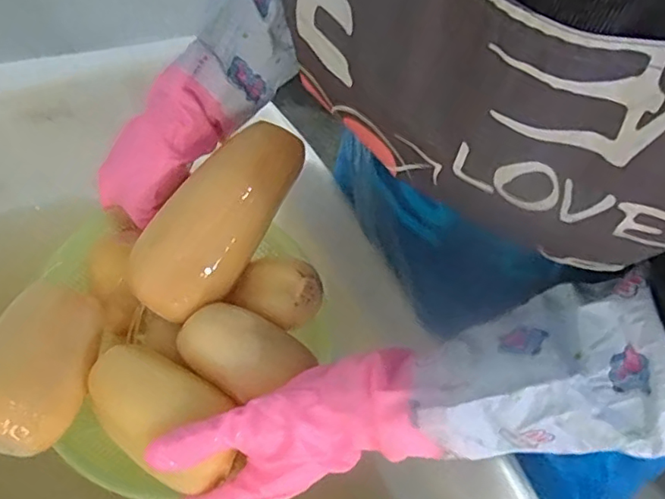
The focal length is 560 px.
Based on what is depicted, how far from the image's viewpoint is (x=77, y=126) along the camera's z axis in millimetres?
805

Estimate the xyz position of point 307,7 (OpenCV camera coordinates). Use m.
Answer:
(-0.014, -0.121, 0.290)

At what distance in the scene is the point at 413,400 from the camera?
0.337 m

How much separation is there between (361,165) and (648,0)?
322 mm

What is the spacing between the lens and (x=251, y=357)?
1.330ft

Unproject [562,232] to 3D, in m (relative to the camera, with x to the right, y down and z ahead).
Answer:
(0.097, -0.007, 0.257)

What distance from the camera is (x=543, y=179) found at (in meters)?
0.232

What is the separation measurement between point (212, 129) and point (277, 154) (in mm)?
69

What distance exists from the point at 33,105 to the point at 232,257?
1.559 ft

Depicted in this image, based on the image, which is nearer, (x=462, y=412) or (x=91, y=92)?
(x=462, y=412)

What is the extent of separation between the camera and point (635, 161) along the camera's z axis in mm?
204

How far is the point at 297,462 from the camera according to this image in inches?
14.47

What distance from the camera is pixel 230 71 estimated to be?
17.87 inches

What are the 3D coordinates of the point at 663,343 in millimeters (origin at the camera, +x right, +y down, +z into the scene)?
(153, 45, 281)

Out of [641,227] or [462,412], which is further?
[462,412]

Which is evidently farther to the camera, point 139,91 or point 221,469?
point 139,91

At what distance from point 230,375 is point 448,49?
0.280m

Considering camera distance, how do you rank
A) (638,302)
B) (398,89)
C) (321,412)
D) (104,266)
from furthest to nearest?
(104,266)
(321,412)
(638,302)
(398,89)

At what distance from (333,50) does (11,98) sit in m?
0.597

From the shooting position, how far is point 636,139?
19.9cm

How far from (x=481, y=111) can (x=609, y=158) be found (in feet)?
0.153

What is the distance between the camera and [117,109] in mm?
840

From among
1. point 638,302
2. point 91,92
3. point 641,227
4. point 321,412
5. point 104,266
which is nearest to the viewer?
point 641,227
